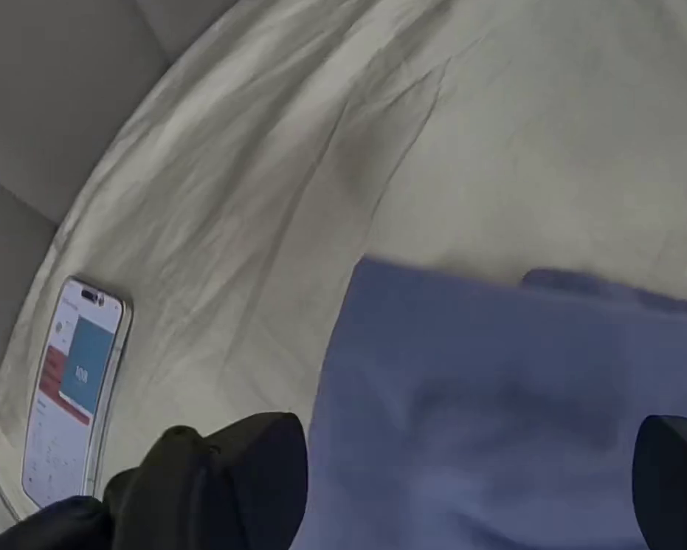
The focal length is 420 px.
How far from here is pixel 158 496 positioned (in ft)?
0.217

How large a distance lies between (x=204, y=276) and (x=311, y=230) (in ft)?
0.226

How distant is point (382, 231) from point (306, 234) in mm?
42

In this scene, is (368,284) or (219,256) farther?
(219,256)

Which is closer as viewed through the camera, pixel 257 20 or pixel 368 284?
pixel 368 284

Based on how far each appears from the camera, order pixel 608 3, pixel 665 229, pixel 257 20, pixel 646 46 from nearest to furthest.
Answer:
pixel 665 229 → pixel 646 46 → pixel 608 3 → pixel 257 20

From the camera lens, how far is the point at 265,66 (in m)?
0.288

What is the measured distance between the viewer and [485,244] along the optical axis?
200mm

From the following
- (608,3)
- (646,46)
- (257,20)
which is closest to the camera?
(646,46)

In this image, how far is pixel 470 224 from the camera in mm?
206

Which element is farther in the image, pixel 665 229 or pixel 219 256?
pixel 219 256

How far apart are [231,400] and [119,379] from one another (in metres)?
0.083

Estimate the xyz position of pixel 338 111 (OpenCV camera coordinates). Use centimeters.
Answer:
(-0.7, -10.1, 25.3)

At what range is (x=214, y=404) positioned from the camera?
0.213 meters

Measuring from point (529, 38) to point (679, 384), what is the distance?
0.238 m

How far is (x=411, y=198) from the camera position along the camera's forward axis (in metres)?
0.220

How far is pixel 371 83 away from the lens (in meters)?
0.254

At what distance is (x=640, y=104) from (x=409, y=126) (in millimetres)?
148

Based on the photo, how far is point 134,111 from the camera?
31.9cm

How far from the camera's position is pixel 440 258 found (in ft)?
0.673

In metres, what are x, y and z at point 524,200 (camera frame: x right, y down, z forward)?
(0.093, -0.039, 0.201)

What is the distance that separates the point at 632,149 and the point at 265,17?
305mm

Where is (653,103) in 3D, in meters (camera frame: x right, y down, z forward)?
(0.188, -0.107, 0.195)
